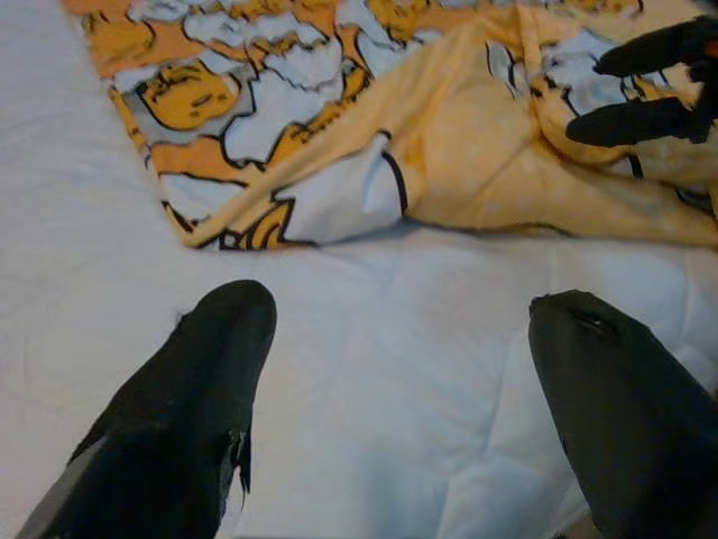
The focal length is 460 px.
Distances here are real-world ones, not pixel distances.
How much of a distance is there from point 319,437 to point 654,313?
0.898 ft

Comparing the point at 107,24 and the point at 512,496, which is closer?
the point at 512,496

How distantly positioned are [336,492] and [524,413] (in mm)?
137

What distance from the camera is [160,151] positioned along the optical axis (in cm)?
45.5

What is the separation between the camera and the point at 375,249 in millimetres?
374

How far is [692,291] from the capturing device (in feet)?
1.23

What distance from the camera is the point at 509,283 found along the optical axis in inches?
13.97

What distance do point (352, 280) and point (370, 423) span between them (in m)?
0.11

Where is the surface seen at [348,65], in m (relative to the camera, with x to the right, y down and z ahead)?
(-0.019, -0.238, 0.516)

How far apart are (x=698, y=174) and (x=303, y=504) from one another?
0.37 meters

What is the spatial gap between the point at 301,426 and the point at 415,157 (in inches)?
8.52

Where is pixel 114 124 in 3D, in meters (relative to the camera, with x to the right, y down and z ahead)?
(-0.278, -0.169, 0.504)

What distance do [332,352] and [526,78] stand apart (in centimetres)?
33.7

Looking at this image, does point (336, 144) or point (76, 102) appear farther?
point (76, 102)

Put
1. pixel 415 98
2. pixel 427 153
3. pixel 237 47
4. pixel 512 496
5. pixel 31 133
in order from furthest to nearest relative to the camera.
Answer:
pixel 237 47 > pixel 31 133 > pixel 415 98 > pixel 427 153 > pixel 512 496

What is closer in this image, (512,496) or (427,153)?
(512,496)

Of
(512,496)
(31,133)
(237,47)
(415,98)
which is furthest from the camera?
(237,47)

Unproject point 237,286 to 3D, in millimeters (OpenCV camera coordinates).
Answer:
(-26, 2, 93)

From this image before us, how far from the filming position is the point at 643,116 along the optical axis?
28.6cm

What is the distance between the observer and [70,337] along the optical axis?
338mm

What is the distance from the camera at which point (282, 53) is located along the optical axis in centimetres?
56.6

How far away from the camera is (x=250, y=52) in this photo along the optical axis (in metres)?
0.57

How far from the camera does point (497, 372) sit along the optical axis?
0.32 meters
